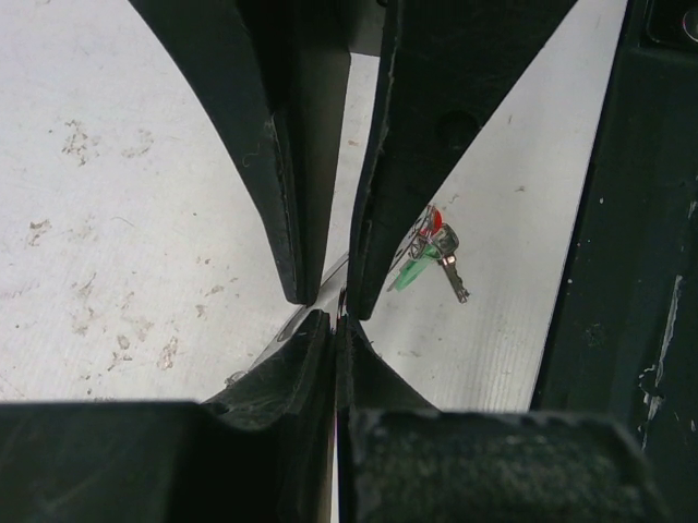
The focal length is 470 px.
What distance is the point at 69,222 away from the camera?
0.331 meters

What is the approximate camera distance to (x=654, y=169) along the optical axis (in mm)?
304

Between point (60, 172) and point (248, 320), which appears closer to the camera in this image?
point (248, 320)

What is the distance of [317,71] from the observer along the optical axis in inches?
4.12

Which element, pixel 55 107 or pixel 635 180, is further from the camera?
pixel 55 107

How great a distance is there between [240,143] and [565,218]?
0.259 m

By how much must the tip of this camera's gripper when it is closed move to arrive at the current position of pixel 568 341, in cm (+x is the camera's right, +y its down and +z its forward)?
(13.9, 3.0, 13.7)

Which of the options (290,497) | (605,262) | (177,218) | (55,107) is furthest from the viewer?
(55,107)

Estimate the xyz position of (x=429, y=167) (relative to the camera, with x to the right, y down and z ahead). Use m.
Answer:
(0.016, -0.019, 0.096)

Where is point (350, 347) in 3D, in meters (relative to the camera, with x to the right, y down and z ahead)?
(0.000, 0.020, 0.109)

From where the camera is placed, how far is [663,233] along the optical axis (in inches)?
11.61

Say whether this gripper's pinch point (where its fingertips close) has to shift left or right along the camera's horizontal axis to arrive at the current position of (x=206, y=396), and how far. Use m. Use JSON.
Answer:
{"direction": "left", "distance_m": 0.086}

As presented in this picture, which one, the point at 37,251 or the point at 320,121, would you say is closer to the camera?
the point at 320,121

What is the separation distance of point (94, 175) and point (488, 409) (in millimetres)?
311

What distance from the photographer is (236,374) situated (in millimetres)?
299

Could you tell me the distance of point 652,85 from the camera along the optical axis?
0.316 metres

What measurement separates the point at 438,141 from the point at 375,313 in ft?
0.717

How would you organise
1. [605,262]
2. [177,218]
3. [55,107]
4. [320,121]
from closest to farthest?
[320,121], [605,262], [177,218], [55,107]

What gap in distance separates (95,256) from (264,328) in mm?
131

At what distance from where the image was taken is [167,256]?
0.320 m

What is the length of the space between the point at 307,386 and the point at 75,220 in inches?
12.21

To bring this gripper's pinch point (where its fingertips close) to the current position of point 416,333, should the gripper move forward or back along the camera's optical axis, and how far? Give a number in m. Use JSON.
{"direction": "forward", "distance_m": 0.146}

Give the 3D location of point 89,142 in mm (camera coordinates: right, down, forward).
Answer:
(-189, -87, 343)

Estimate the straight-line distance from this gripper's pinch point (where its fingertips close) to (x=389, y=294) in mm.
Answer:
156

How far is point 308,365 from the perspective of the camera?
9.8cm

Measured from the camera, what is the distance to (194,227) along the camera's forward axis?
1.058 ft

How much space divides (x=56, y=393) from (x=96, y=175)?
0.495ft
